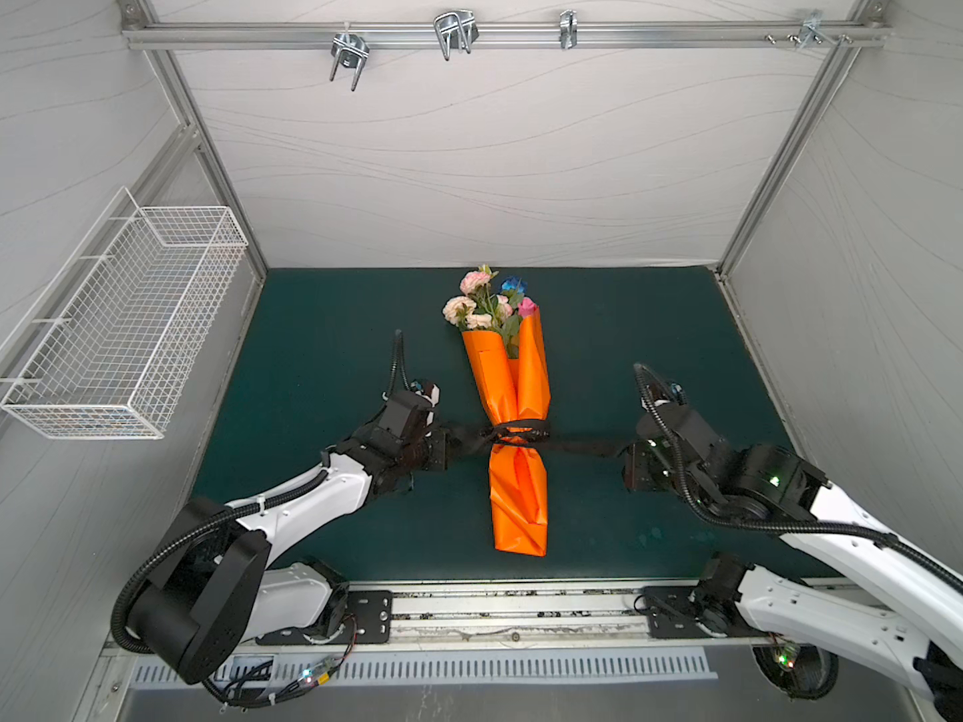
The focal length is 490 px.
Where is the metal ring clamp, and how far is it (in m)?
(568, 37), 0.798 m
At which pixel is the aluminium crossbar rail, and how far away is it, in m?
(137, 35), 0.787 m
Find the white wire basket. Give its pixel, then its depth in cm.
(111, 347), 69.6 cm
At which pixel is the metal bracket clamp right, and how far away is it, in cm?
(811, 29), 78.3 cm
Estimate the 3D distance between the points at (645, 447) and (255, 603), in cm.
42.8
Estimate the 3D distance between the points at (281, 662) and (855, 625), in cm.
74.5
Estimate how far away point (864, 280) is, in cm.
84.0
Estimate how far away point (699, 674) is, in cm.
71.3
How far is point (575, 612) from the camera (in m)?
0.767
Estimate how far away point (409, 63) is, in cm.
87.6
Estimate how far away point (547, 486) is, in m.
0.850
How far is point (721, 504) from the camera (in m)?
0.508
